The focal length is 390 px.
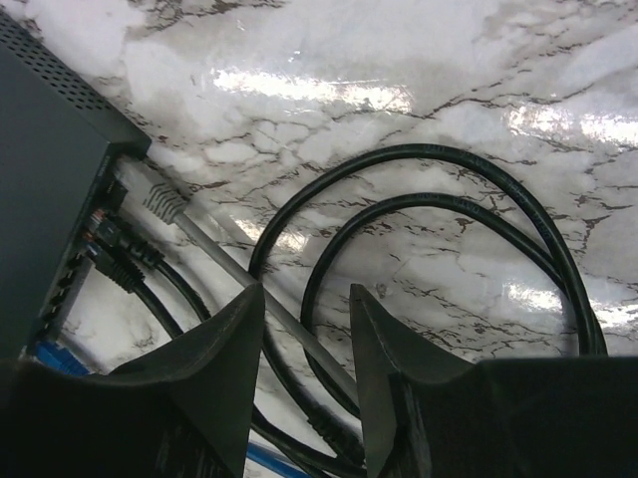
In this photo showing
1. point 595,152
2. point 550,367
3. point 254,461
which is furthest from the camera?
point 254,461

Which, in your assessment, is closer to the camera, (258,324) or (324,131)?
(258,324)

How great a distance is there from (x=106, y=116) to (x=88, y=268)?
0.293 feet

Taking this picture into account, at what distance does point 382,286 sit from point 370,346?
73mm

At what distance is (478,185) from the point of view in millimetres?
140

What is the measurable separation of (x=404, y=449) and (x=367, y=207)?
0.102 m

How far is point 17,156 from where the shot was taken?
0.566 feet

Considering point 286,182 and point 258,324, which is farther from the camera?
point 286,182

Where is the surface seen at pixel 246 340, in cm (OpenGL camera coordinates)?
(-2.1, -2.8, -10.9)

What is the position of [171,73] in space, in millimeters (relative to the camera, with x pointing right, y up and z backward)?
(-64, 72, -165)

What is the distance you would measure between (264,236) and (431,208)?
0.229ft

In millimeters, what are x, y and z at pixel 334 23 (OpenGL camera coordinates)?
(5, 79, -140)

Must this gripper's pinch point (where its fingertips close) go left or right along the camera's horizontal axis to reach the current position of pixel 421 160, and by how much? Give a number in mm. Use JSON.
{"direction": "right", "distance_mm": 43}

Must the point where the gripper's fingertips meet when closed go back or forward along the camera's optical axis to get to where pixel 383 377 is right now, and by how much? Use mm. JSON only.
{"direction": "back", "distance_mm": 81}

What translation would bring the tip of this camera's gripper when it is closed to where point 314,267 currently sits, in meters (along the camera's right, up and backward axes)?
(0.003, 0.008, -0.020)

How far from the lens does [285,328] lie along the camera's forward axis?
0.169m

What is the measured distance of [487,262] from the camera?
0.479 ft

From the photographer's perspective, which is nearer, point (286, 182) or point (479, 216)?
point (479, 216)

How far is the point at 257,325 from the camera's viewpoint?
0.126m

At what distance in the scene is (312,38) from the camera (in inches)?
5.67

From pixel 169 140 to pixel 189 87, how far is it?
1.02 inches

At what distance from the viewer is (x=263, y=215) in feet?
0.558

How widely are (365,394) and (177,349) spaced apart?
45mm

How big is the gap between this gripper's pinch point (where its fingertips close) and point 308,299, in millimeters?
21

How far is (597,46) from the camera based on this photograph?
0.389 ft

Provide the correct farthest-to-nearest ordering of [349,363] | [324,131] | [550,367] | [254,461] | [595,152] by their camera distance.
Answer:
1. [254,461]
2. [349,363]
3. [324,131]
4. [595,152]
5. [550,367]

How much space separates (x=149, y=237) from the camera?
193 mm
